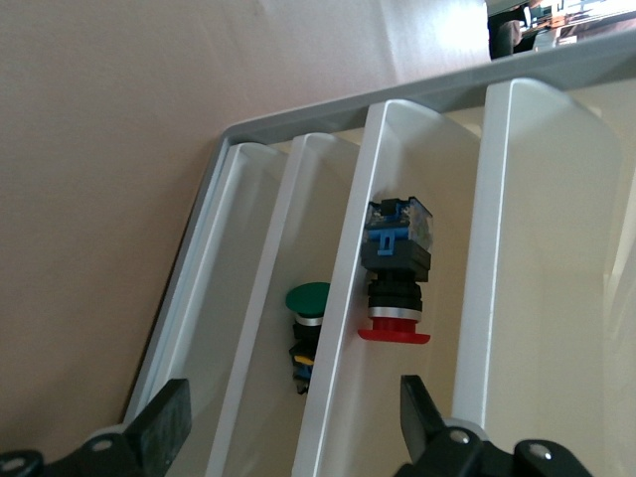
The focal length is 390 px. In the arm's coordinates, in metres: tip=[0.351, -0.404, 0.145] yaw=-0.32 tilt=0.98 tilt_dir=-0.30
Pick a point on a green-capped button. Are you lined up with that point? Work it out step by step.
Green-capped button: pixel (305, 300)
Going straight down, the gripper lands at: (110, 331)
Offset right in the image: about 0.078 m
Offset up in the image: about 0.017 m
Image right, in the arm's axes = (cos(yaw), sin(yaw)) = (cos(-0.32), sin(-0.32)) = (0.949, -0.315)
Image up, in the arm's axes = (-sin(yaw), cos(yaw)) = (0.315, 0.949)
Move = offset right * image right + offset up * image up = 0.078 * (0.949, -0.315) + 0.017 * (0.315, 0.949) = (0.079, -0.008) m
New position = tip + move = (0.351, -0.404) + (0.079, -0.008) = (0.430, -0.412) m
Length of the move = sqrt(0.079^2 + (-0.008)^2) = 0.079 m
Lined up (within 0.02 m)? 0.079 >= 0.02, so no
